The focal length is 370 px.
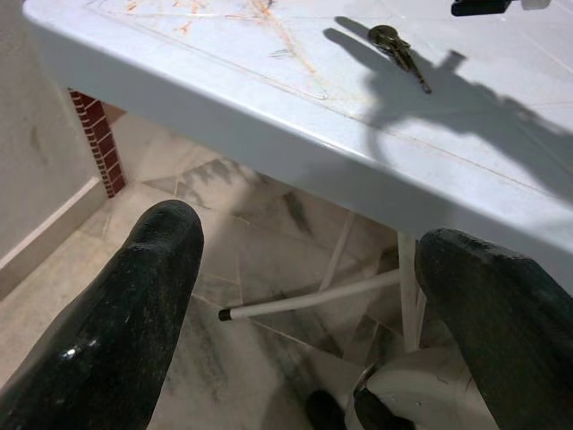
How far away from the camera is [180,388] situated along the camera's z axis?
30.32 inches

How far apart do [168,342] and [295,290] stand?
2.776ft

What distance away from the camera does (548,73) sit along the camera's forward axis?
0.917 feet

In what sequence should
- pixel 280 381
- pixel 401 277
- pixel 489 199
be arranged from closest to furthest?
pixel 489 199
pixel 401 277
pixel 280 381

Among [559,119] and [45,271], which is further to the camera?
[45,271]

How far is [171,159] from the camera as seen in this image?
1.062m

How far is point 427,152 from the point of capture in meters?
0.198

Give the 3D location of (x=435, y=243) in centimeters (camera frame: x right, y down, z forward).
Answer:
(3.9, 0.7, 9.5)

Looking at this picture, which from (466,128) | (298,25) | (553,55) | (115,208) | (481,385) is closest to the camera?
(481,385)

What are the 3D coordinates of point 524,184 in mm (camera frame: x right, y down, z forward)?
(130, -18, 195)

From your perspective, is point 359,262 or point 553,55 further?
point 359,262

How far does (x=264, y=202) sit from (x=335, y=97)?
2.695 feet

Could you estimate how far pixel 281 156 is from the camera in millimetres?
205

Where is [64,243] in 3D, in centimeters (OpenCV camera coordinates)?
(-54.5, 6.6, 88.3)

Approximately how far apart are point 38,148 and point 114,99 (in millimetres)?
647

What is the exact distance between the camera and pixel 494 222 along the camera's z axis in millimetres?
178

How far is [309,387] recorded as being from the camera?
815 mm

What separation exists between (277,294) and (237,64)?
2.409 feet

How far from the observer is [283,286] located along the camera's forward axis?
906 mm

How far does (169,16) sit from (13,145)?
0.626 m

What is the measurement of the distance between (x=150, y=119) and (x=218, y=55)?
5.8 centimetres

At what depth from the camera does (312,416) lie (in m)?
0.787
